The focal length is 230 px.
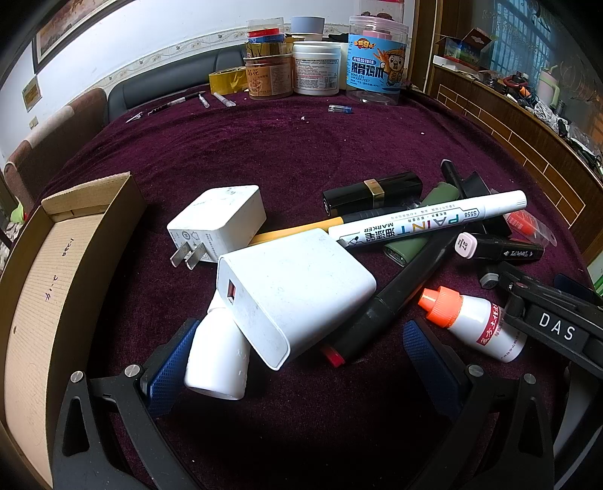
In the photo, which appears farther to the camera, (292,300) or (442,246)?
(442,246)

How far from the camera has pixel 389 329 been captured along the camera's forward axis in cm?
10.9

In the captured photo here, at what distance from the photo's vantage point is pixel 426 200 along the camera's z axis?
0.142 meters

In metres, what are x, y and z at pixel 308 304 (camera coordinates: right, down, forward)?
(0.002, 0.018, 0.082)

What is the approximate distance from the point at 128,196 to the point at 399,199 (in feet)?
0.661

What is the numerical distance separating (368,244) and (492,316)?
0.286ft

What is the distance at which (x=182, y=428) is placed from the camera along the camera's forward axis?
0.077 meters

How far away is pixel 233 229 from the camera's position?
11.5cm

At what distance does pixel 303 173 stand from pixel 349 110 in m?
0.172

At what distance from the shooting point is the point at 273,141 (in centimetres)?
22.1

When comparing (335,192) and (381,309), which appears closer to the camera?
(381,309)

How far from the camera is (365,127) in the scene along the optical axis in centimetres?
25.0

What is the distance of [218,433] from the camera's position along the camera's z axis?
0.078 m

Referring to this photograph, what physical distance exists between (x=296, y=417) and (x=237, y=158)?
211mm

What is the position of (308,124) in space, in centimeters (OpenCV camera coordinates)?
(0.7, -15.9, 25.1)

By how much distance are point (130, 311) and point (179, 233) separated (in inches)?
2.45

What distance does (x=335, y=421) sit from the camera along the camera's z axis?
0.084m

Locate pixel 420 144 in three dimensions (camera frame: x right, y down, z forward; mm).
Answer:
(143, -135, 232)

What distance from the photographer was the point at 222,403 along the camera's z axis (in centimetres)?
8.7

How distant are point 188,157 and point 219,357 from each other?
0.712ft

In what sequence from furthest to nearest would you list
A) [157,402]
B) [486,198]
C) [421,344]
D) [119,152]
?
1. [119,152]
2. [486,198]
3. [421,344]
4. [157,402]

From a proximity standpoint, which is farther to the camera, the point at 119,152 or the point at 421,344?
the point at 119,152

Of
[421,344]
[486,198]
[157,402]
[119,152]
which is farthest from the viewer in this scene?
[119,152]
